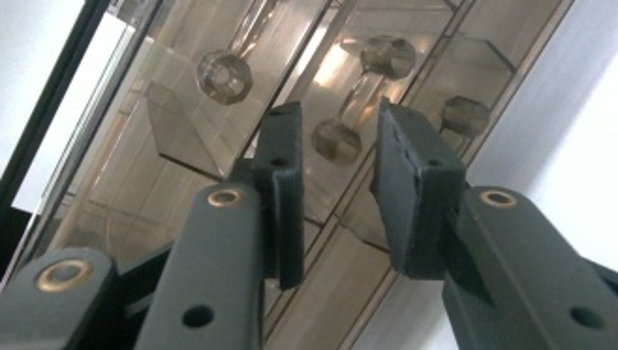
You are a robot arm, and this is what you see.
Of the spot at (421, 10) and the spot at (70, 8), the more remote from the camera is the spot at (70, 8).
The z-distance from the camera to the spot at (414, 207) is 0.081 metres.
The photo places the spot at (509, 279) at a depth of 0.057 metres.
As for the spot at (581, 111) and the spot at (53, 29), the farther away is the spot at (53, 29).
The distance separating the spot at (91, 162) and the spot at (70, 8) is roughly 1.045 metres.
